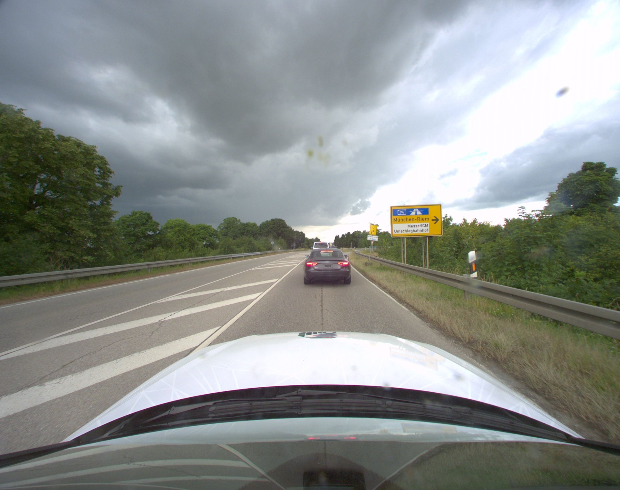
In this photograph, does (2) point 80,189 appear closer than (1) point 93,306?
No

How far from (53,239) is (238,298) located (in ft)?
38.5

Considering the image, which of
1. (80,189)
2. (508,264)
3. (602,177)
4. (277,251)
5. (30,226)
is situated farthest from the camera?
(277,251)

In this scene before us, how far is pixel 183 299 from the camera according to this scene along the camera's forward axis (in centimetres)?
669

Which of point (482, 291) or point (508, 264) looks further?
point (508, 264)

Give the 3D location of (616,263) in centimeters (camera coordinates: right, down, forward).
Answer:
(1359, 87, 1044)

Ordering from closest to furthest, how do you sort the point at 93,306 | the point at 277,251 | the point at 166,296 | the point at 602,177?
the point at 93,306, the point at 166,296, the point at 602,177, the point at 277,251

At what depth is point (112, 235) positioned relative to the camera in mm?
14281

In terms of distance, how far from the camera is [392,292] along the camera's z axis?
7022 millimetres

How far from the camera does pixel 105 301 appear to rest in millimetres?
6697

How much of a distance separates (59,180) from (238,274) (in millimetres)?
11149

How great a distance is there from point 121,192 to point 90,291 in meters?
10.6

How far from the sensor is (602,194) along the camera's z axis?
51.9 ft

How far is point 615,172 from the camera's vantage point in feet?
52.3

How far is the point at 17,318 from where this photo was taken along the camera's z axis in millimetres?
5144

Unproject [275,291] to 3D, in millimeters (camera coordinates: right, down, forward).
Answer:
(-1301, 1579, 7727)

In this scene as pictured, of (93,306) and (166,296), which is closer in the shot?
(93,306)

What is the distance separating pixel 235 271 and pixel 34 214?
11203mm

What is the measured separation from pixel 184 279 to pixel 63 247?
6.61m

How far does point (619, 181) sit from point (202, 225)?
73.7m

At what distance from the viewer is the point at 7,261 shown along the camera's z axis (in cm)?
843

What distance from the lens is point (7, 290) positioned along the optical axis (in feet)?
24.0

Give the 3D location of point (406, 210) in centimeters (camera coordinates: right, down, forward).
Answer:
(434, -155, 1094)
